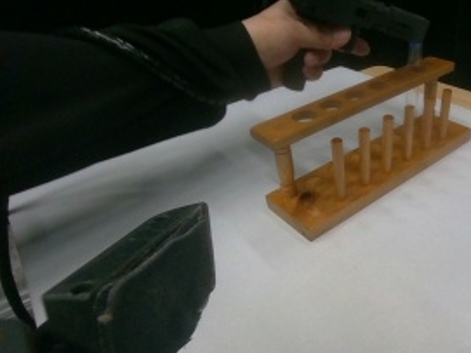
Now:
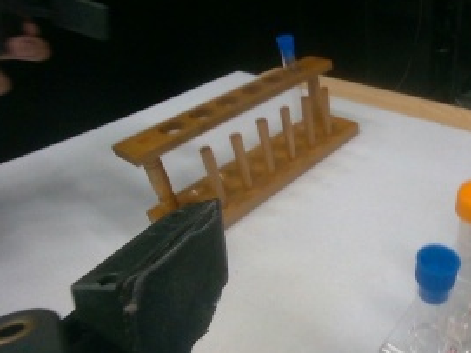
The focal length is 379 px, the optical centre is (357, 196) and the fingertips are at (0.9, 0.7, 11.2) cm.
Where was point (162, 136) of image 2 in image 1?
[294, 124]
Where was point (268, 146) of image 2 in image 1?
[389, 144]
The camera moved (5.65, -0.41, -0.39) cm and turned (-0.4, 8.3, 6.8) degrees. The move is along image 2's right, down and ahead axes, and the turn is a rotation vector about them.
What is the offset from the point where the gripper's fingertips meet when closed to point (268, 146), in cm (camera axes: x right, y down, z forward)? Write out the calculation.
Same point in image 1: (389, 144)
Lens distortion: small
Without the rotation = (389, 144) rotated by (0.4, -8.3, -6.8) degrees = (328, 141)
Parallax in x = 328 - 268 = 60 px
Pixels from centre = 328 - 357 = -29 px
Depth = (focal length × move right - pixels from centre × move ahead) / parallax = (379 × 5.65 - (-29) × (-0.39)) / 60 = (2141.35 - 11.31) / 60 = 2130.04 / 60 = 35.5 cm
Right of the camera = (x - centre x) × depth / focal length = (268 - 357) × 35.5 / 379 = -8.3 cm
Down from the camera = (y - centre y) × depth / focal length = (146 - 196) × 35.5 / 379 = -4.7 cm
From the fingertips = (right, down, depth) - fingertips = (-8.3, -4.7, 35.5) - (0.9, 0.7, 11.2) = (-9.2, -5.4, 24.3) cm
Between the fingers? no
